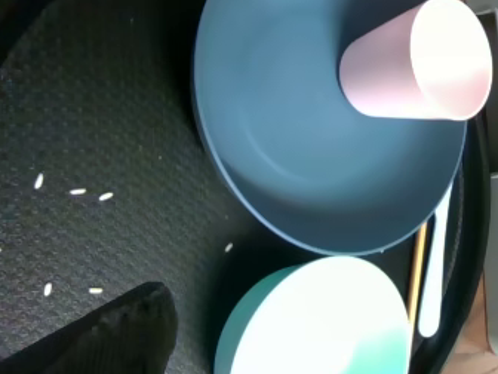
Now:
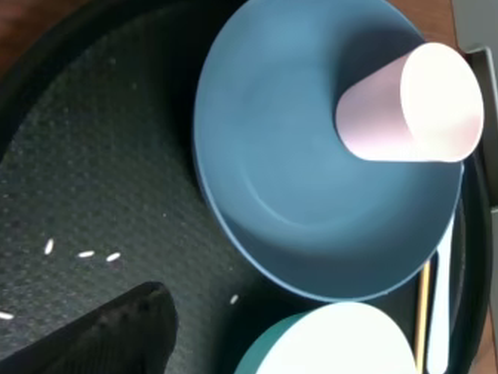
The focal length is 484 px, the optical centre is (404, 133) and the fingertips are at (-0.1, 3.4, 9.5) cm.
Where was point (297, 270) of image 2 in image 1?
[295, 222]
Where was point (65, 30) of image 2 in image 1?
out of view
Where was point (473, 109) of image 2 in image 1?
[483, 66]
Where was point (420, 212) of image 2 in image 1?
[422, 172]
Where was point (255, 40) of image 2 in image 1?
out of view
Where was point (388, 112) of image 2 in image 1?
[395, 66]
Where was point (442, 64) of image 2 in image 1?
[453, 19]
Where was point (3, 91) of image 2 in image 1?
out of view
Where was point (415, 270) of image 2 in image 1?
[413, 230]
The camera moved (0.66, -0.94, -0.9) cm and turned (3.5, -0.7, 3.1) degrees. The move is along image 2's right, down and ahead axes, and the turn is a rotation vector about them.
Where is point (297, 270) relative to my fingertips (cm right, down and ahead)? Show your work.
Match in image 1: (295, 222)
Lens distortion: small
With the camera's turn undone = (295, 222) rotated by (-3.5, 0.7, -3.1) degrees = (306, 258)
Shift in y = 258 - 270 = -12 px
Pixels from centre = 258 - 133 = 125 px
Depth = (focal length × move down - pixels from centre × move ahead) / shift = (484 × (-0.94) - 125 × (-0.9)) / (-12) = (-454.96 - (-112.5)) / (-12) = -342.46 / (-12) = 28.5 cm
Right of the camera = (x - centre x) × depth / focal length = (297 - 404) × 28.5 / 484 = -6.3 cm
Down from the camera = (y - centre y) × depth / focal length = (270 - 133) × 28.5 / 484 = 8.1 cm
From the fingertips = (right, down, depth) - fingertips = (-6.3, 8.1, 28.5) - (-0.1, 3.4, 9.5) = (-6.2, 4.7, 19.0) cm
If I closed now, would that point be between the fingertips? no
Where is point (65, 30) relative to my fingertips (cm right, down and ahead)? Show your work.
Match in image 1: out of view, so can't triangulate
Depth by eye ≈ 23.2 cm
Right of the camera ≈ -16.5 cm
Down from the camera ≈ -5.0 cm
From the fingertips = (right, down, depth) - fingertips = (-16.5, -5.0, 23.2) - (-0.1, 3.4, 9.5) = (-16.4, -8.4, 13.7) cm
If I closed now, would that point be between the fingertips? no
